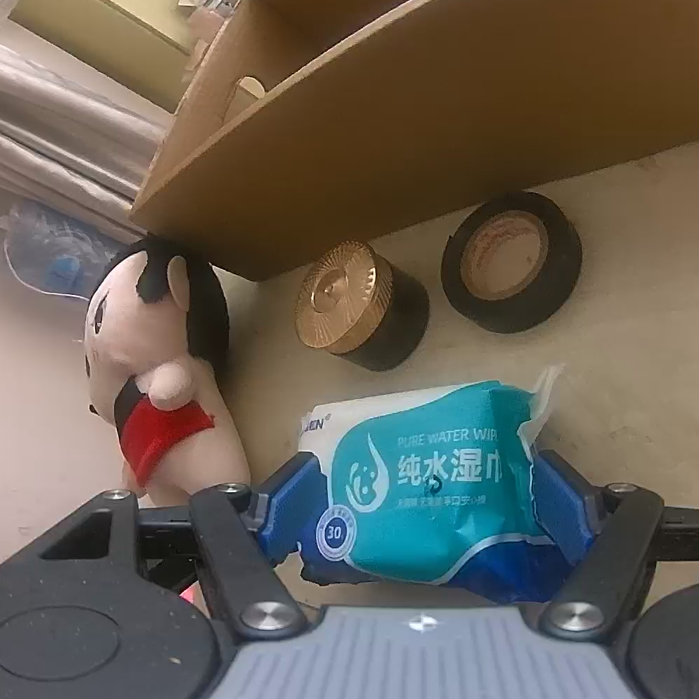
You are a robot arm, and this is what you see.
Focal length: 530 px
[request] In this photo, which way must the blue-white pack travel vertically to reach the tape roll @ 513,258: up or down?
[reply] up
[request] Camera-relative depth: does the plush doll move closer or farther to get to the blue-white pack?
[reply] closer
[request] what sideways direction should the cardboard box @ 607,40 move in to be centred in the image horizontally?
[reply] left
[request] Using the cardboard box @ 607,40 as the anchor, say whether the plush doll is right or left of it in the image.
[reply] left
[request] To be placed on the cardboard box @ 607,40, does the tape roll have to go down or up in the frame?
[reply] up
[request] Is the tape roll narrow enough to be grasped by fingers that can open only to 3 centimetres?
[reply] No.
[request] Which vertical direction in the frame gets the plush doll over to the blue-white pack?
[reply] down
